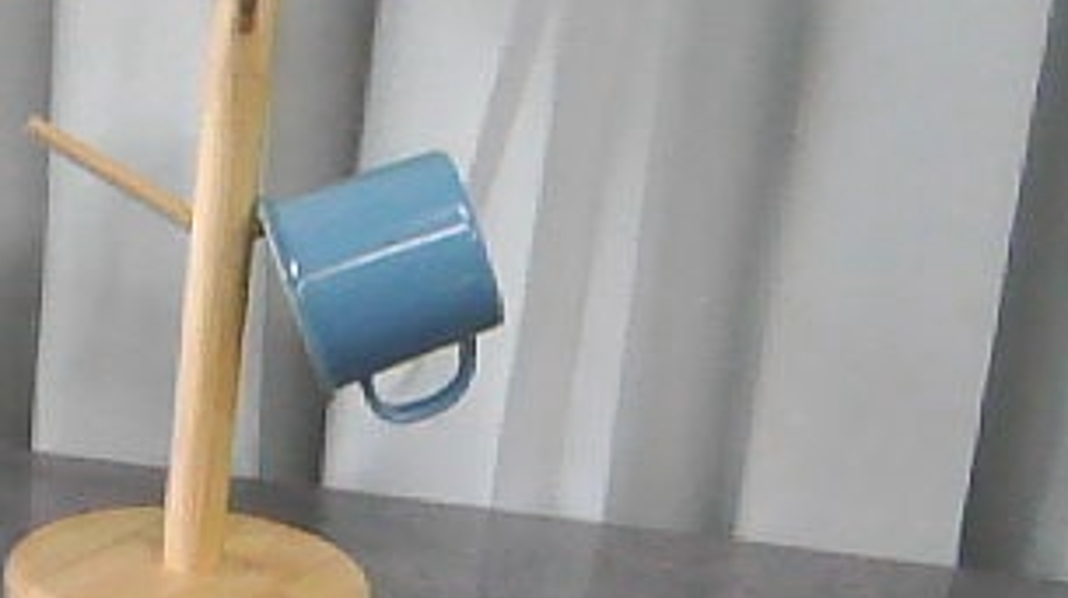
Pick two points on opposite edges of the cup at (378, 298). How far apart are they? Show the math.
Real span ~ 6.7 cm
Edges: (297, 325), (487, 262)
Span in the image = sqrt((487 - 297)**2 + (325 - 262)**2) = 200 px
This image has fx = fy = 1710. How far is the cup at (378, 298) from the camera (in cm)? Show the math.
Distance from the camera = focal length * real span / span in the image = 1710 * 6.7 / 200 = 57.3 cm
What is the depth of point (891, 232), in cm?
70.4
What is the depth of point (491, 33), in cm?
69.6
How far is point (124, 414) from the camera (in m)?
0.777
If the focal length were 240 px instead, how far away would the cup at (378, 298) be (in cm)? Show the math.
Distance from the camera = focal length * real span / span in the image = 240 * 6.7 / 200 = 8.0 cm
